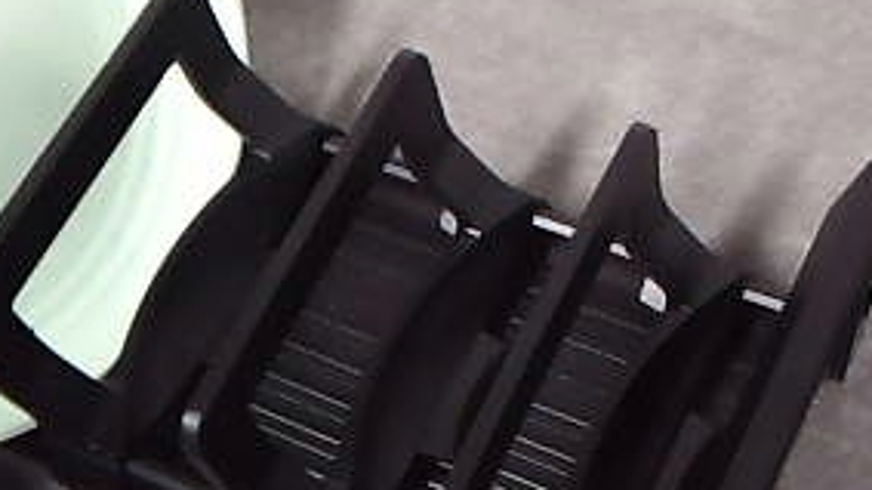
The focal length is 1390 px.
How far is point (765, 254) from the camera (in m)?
0.361
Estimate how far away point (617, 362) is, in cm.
34.0
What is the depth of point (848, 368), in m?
0.345
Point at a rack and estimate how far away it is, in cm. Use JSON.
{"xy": [497, 429], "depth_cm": 27.0}
